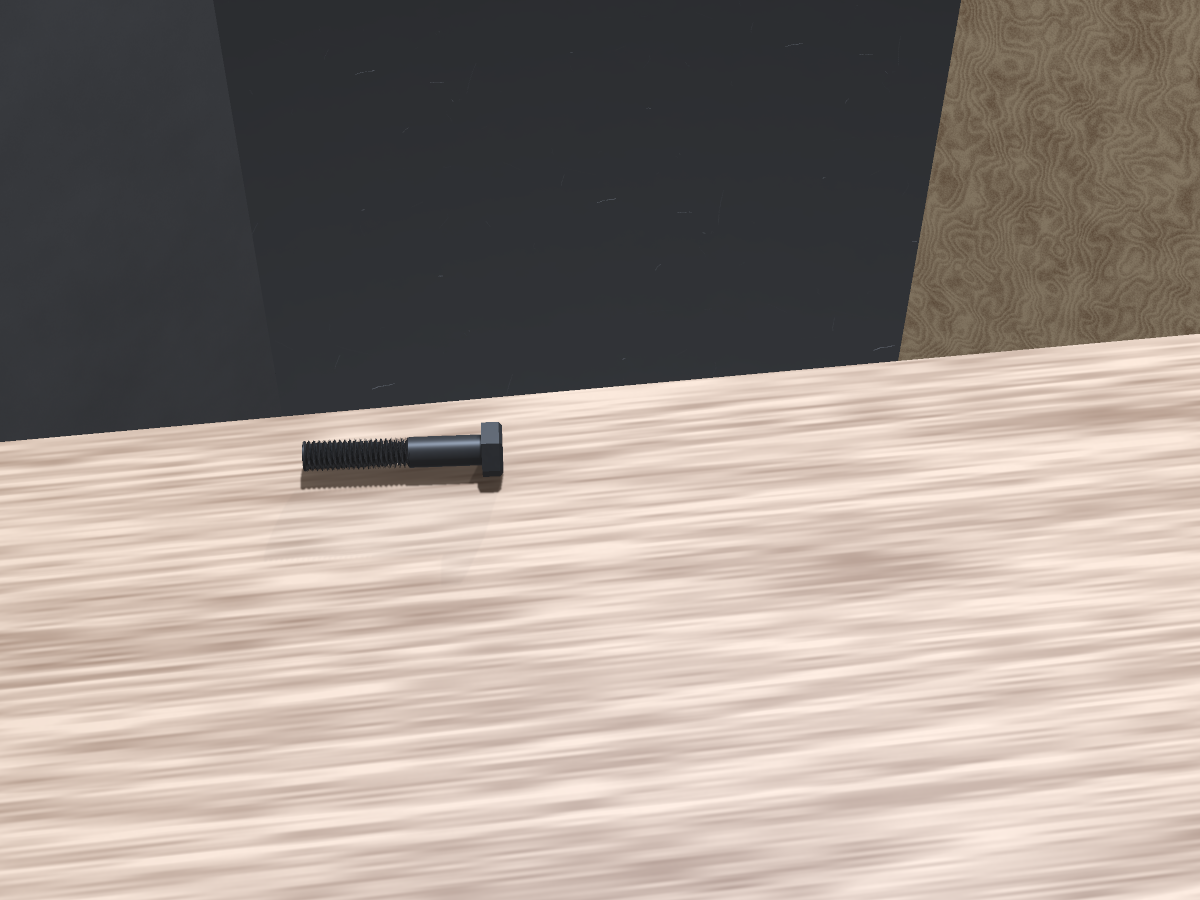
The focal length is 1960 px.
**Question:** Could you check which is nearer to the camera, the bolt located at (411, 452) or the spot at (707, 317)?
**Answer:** the bolt located at (411, 452)

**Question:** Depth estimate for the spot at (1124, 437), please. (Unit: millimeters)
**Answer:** 315 mm

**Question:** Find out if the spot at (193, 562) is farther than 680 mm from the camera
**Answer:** no

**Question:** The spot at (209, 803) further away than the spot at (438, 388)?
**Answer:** no

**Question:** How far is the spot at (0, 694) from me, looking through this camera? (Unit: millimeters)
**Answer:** 280 mm

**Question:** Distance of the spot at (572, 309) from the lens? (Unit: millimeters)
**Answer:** 2238 mm

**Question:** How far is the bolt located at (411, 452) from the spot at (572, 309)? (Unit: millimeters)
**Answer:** 1941 mm

